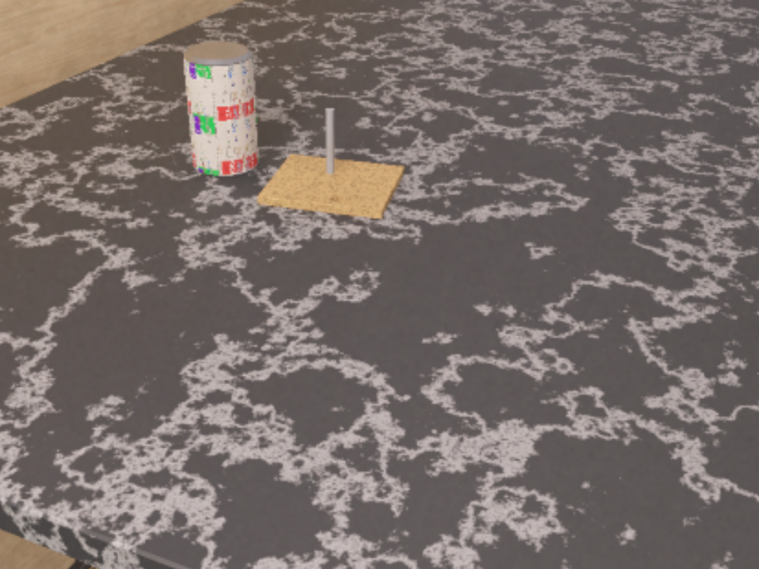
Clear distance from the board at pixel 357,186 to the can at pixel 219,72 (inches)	1.1
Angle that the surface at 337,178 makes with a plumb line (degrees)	87
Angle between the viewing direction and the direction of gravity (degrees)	59
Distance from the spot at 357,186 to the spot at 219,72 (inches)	6.6
